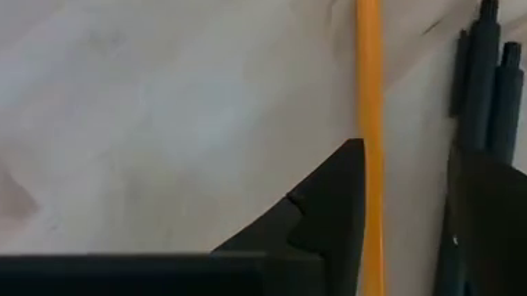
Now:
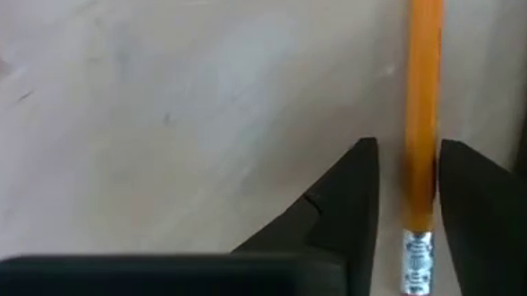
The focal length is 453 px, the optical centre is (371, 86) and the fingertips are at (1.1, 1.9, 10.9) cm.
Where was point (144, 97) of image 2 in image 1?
[148, 221]
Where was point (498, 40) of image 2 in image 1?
[421, 160]
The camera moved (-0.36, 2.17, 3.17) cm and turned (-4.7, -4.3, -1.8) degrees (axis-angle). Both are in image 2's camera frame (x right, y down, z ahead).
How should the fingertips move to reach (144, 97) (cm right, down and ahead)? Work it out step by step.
In image 1: (148, 221)
Lens distortion: small
Without the rotation = (148, 221) rotated by (4.7, 4.3, 1.8) degrees = (189, 172)
Disparity in y = 172 − 97 = 75 px
Pixels from centre = 172 − 86 = 86 px
Depth = (focal length × move down − pixels from centre × move ahead) ÷ disparity = (453 × 2.17 − 86 × 3.17) ÷ 75 = (983.01 − 272.62) ÷ 75 = 710.39 ÷ 75 = 9.5 cm
Right of the camera = (x − centre x) × depth ÷ focal length = (144 − 371) × 9.5 ÷ 453 = -4.8 cm
Down from the camera = (y − centre y) × depth ÷ focal length = (97 − 86) × 9.5 ÷ 453 = 0.2 cm
Offset = (right, down, depth) − fingertips = (-4.8, 0.2, 9.5) − (1.1, 1.9, 10.9) = (-5.9, -1.7, -1.4) cm
Between the fingers? no
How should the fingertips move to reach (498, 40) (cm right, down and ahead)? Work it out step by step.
In image 1: (421, 160)
Lens distortion: small
Without the rotation = (421, 160) rotated by (4.7, 4.3, 1.8) degrees = (453, 125)
Disparity in y = 125 − 40 = 85 px
Pixels from centre = 125 − 86 = 39 px
Depth = (focal length × move down − pixels from centre × move ahead) ÷ disparity = (453 × 2.17 − 39 × 3.17) ÷ 85 = (983.01 − 123.63) ÷ 85 = 859.38 ÷ 85 = 10.1 cm
Right of the camera = (x − centre x) × depth ÷ focal length = (498 − 371) × 10.1 ÷ 453 = 2.8 cm
Down from the camera = (y − centre y) × depth ÷ focal length = (40 − 86) × 10.1 ÷ 453 = -1.0 cm
Offset = (right, down, depth) − fingertips = (2.8, -1.0, 10.1) − (1.1, 1.9, 10.9) = (1.7, -2.9, -0.8) cm
Between the fingers? no
